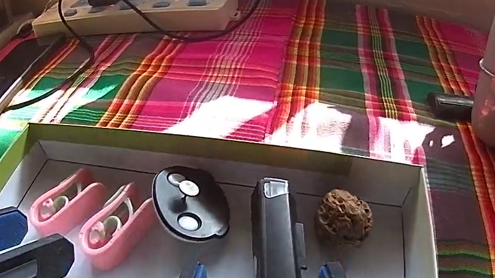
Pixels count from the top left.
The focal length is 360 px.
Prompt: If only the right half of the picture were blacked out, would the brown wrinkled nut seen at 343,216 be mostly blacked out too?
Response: yes

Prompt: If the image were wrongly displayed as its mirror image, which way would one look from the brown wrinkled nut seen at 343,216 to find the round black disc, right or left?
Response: right

